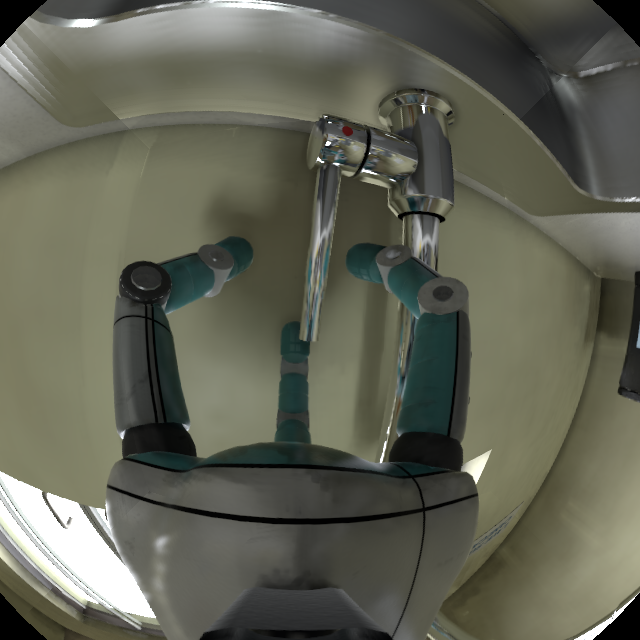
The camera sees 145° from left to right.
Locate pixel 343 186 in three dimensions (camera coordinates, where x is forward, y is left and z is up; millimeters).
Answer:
(189, -19, 111)

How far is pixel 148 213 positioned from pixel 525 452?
80.6cm

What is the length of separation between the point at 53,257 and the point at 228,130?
18.2cm

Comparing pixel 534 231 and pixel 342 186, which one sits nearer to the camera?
pixel 342 186

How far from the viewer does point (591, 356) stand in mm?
548

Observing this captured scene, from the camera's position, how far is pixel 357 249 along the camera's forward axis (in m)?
0.12

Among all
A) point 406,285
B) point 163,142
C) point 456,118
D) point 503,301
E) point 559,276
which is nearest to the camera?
point 406,285

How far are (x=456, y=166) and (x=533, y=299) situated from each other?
270 mm

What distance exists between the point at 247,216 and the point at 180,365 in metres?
0.12

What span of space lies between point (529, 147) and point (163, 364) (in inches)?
10.18

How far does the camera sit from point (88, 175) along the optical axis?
12.1 cm

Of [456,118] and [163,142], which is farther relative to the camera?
[163,142]

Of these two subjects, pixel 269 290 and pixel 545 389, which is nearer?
pixel 269 290

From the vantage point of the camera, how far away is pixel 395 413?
5.75 inches

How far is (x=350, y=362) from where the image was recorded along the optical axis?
0.22 metres

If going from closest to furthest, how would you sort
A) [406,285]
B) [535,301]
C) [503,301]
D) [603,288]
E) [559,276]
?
[406,285]
[503,301]
[535,301]
[559,276]
[603,288]

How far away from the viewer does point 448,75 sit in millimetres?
80

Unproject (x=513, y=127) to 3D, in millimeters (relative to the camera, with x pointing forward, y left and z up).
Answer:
(103, -136, 135)

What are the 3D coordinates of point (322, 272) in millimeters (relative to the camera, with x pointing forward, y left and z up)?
(119, -1, 23)

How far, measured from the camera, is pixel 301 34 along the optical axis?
6.5 centimetres

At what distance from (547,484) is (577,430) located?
0.29m

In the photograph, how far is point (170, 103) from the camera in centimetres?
10.7

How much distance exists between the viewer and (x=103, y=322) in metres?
0.15
